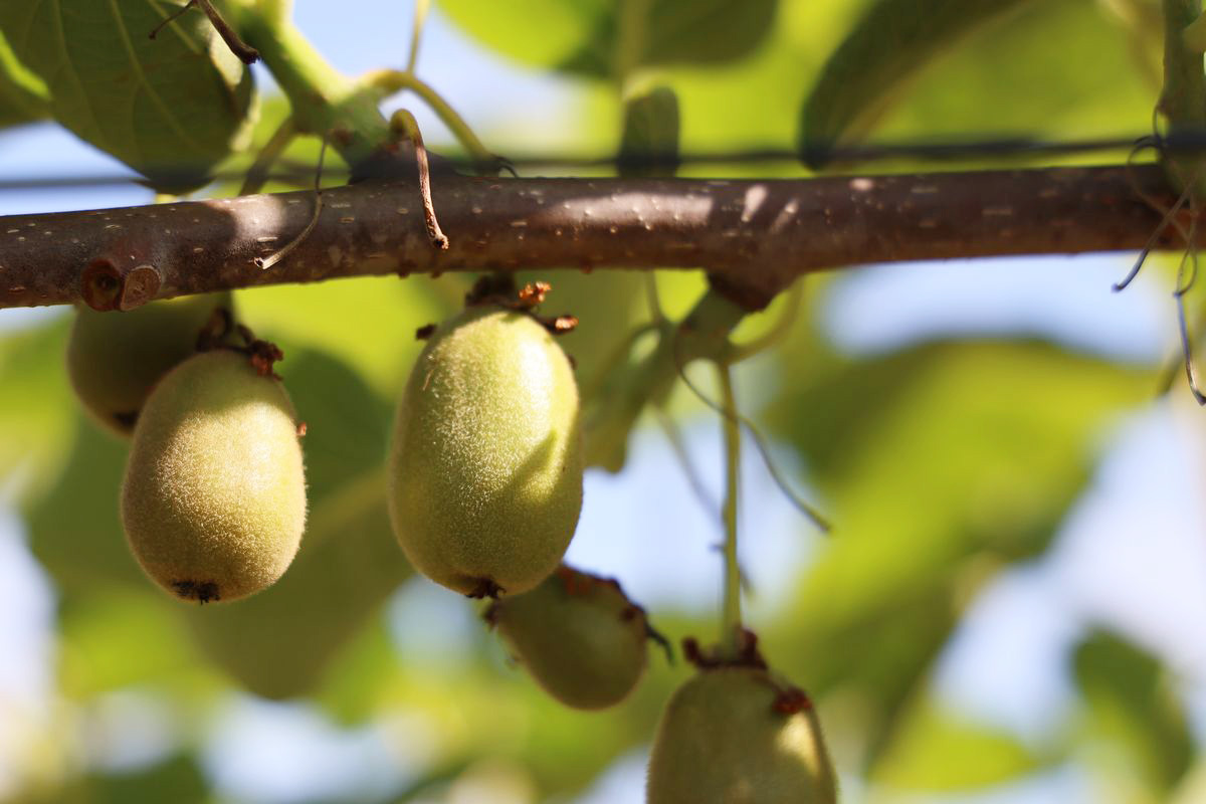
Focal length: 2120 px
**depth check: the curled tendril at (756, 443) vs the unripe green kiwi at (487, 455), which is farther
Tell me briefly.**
The farther one is the curled tendril.

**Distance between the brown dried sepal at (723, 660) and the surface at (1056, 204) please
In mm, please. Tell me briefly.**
Straight line: 111 mm.

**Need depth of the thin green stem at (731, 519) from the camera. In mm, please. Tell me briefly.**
435 mm or so.

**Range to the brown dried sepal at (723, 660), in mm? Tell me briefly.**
It's roughly 418 mm from the lens.

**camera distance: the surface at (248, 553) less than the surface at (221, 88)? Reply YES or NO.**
YES.

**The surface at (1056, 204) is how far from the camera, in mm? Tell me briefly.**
It's roughly 416 mm from the lens.

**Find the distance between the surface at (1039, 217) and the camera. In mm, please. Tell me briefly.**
Its depth is about 416 mm.

